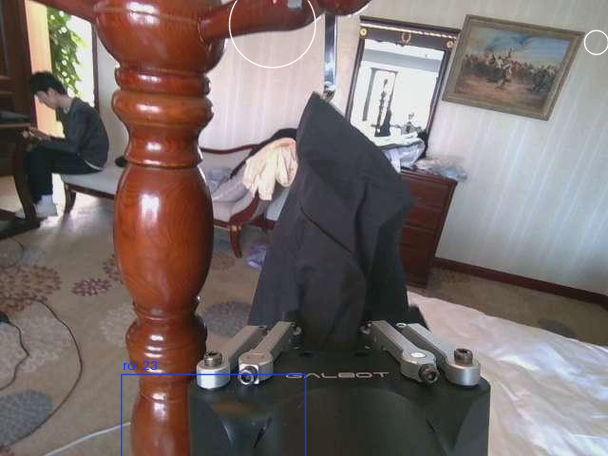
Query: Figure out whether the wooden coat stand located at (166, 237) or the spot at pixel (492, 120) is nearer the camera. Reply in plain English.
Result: The wooden coat stand located at (166, 237) is nearer the lens.
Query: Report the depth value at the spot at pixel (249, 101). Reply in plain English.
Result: 333 cm.
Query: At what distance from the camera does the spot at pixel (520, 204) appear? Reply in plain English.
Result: Roughly 314 cm from the viewpoint.
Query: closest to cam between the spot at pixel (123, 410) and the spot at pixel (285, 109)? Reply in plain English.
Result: The spot at pixel (123, 410), by the look of it.
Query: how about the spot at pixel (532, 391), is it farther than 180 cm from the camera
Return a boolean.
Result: false
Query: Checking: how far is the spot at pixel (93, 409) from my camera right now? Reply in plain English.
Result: Somewhere near 150 cm.
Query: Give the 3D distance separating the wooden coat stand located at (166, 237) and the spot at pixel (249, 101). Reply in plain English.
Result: About 328 cm apart.
